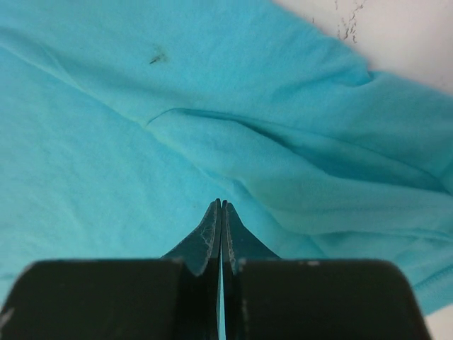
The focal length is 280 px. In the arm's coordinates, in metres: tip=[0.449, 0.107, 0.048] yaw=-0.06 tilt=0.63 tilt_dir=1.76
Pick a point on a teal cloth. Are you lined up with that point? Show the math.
Teal cloth: at (148, 110)
Spot straight below the gripper: (230, 191)
Error right in the picture ~ -0.050 m
Error up in the picture ~ 0.051 m
Picture right, in the arm's axes = (cos(yaw), sin(yaw)) = (cos(-0.06), sin(-0.06)) = (0.998, -0.060)
Picture up, in the arm's axes = (-sin(yaw), cos(yaw)) = (0.060, 0.998)
Move = error right * picture right + error up * picture up = -0.050 * (0.998, -0.060) + 0.051 * (0.060, 0.998) = (-0.047, 0.054) m
Goal = tip + move = (0.449, 0.107) + (-0.047, 0.054) = (0.402, 0.161) m
Distance to move = sqrt((-0.047)**2 + 0.054**2) = 0.072 m
Lined up (within 0.02 m)? 0.072 >= 0.02, so no
